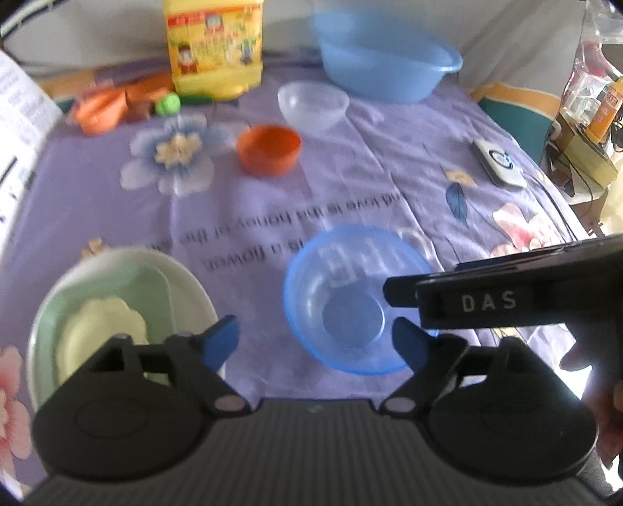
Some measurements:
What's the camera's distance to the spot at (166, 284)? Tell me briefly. About 19.4 centimeters from the camera.
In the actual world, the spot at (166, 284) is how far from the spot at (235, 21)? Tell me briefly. It comes to 37.3 centimeters.
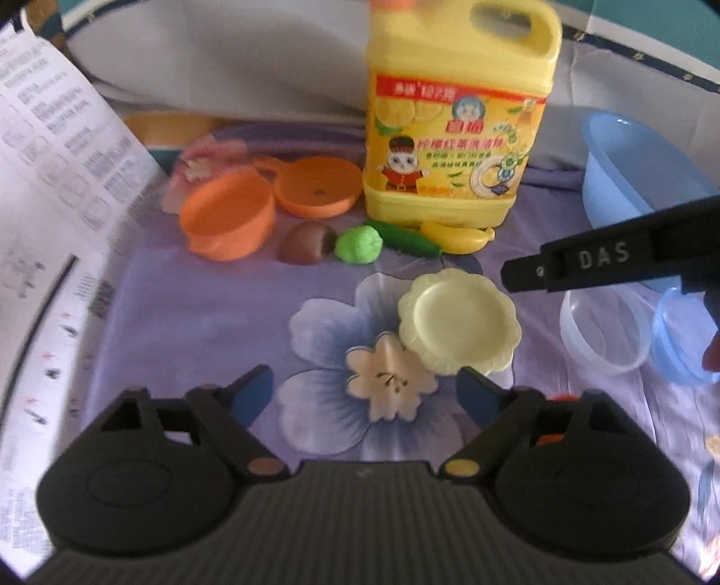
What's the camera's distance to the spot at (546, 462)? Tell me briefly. About 5.5 centimeters from the camera.
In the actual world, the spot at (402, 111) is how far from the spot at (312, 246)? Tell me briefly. It comes to 13.3 centimeters.
